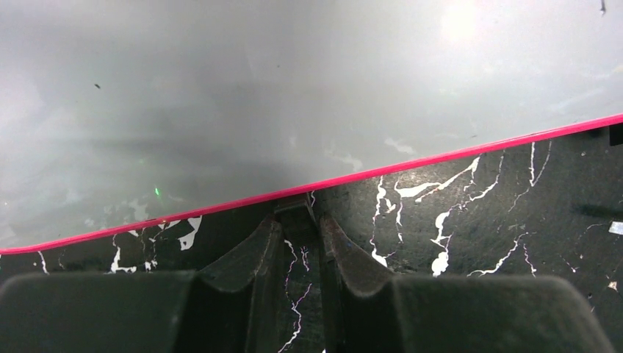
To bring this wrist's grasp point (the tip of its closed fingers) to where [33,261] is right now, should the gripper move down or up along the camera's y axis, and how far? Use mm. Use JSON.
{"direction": "down", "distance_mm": 29}

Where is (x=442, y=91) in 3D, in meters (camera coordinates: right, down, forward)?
(0.061, -0.039, 0.140)

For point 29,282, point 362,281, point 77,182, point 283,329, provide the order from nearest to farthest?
point 29,282, point 362,281, point 77,182, point 283,329

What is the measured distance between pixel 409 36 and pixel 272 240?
0.102 metres

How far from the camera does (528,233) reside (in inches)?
6.52

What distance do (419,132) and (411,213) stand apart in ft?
0.141

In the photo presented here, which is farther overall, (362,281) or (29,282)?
(362,281)

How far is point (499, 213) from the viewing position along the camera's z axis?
0.163 meters

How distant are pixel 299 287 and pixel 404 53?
0.431 ft

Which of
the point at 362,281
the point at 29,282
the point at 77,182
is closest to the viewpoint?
the point at 29,282

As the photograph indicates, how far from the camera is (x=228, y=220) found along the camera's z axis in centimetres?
16.8

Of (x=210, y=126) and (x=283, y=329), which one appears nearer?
(x=210, y=126)

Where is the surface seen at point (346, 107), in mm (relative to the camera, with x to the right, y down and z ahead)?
(18, -32, 144)

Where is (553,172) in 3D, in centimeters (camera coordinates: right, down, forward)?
(12.3, -0.4, 15.5)

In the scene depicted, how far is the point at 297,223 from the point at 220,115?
0.064 m

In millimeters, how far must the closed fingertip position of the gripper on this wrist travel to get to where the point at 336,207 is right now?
24

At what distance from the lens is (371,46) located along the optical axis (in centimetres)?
13.6

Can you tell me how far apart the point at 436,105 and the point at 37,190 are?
203mm

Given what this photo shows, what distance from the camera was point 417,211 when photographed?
0.163m

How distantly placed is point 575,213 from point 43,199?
0.277m

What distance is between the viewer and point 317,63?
0.457ft

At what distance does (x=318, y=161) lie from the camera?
5.99 inches

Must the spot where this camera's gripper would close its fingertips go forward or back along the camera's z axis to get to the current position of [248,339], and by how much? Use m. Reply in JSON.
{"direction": "back", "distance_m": 0.090}

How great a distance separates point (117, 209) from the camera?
0.164 metres

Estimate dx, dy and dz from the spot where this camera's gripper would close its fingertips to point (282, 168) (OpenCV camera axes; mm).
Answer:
(-9, -23, 5)

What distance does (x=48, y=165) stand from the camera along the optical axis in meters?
0.159

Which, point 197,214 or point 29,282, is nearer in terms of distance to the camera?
point 29,282
